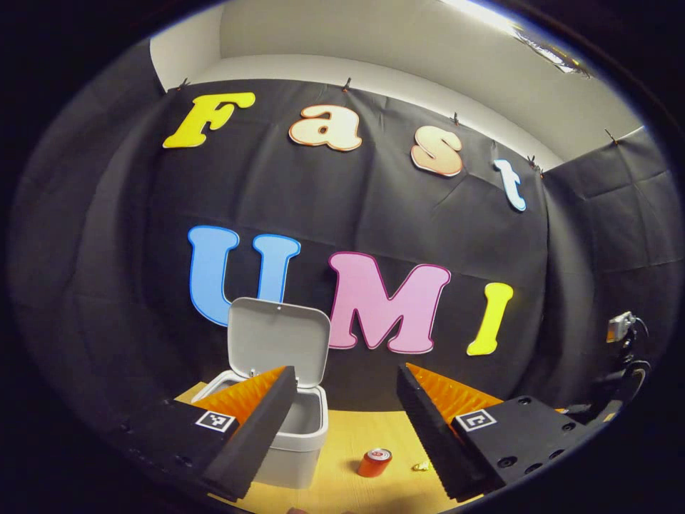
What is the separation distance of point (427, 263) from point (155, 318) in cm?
92.2

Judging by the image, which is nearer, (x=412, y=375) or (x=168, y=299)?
(x=412, y=375)

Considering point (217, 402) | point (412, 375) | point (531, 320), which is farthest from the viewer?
point (531, 320)

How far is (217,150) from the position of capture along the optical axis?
558 millimetres

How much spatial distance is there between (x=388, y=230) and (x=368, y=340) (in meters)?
0.36

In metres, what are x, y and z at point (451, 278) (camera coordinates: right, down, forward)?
(0.319, 0.071, 0.612)

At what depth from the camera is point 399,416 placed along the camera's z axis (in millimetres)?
603

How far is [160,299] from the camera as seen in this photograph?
564 millimetres

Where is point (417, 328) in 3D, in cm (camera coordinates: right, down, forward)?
(22.0, 23.7, 61.0)

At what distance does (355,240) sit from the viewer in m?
0.61

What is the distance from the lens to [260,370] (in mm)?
379

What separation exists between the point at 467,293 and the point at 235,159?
2.731 feet

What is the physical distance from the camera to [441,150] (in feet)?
2.19

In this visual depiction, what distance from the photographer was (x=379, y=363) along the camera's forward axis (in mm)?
614

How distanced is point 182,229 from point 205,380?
59.6cm

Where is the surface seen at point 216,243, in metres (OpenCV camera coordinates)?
(-0.348, -0.043, 0.561)

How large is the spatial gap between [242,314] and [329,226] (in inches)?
13.44

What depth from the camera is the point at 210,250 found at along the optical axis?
1.838ft

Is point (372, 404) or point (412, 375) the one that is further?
point (372, 404)

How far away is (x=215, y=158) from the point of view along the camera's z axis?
55.8cm

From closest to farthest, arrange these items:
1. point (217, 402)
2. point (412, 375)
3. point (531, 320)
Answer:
point (217, 402) < point (412, 375) < point (531, 320)

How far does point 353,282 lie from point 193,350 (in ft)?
1.96

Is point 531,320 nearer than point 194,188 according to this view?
No
